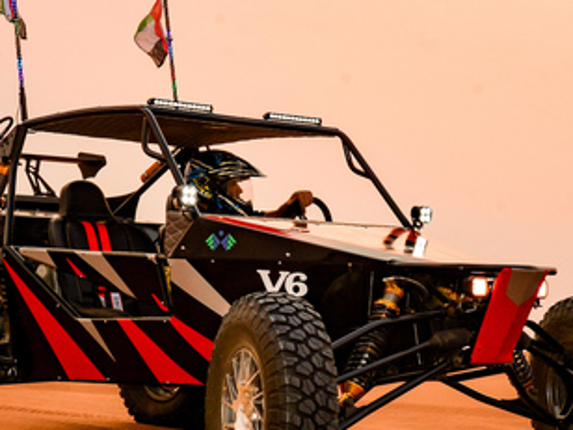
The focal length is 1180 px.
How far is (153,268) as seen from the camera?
6226mm

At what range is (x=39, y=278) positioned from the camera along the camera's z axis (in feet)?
22.1

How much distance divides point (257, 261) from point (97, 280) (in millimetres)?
1274

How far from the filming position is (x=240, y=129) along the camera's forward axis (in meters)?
6.83

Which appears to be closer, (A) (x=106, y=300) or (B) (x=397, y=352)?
(B) (x=397, y=352)

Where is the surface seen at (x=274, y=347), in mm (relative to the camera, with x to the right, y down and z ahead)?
(-49, 549, 4919)

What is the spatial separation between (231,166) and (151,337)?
3.47ft

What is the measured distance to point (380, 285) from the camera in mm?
5774

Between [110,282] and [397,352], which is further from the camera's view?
[110,282]

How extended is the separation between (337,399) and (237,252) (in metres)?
1.07

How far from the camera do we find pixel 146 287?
6.32 meters

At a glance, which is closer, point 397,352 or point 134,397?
point 397,352

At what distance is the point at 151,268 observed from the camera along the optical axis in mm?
6242

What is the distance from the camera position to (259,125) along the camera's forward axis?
21.6 feet

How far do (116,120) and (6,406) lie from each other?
195 inches

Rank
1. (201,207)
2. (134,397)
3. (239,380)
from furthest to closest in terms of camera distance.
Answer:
(134,397)
(201,207)
(239,380)

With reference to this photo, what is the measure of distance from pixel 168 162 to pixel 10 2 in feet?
13.0

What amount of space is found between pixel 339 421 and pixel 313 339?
0.47 m

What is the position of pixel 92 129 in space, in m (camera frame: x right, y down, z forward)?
(-1.13, -0.50, 7.03)

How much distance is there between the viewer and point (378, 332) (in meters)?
5.75

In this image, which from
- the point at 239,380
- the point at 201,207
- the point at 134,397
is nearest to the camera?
the point at 239,380

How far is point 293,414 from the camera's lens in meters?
4.83

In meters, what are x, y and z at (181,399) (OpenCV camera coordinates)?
(-0.78, 1.37, 8.84)
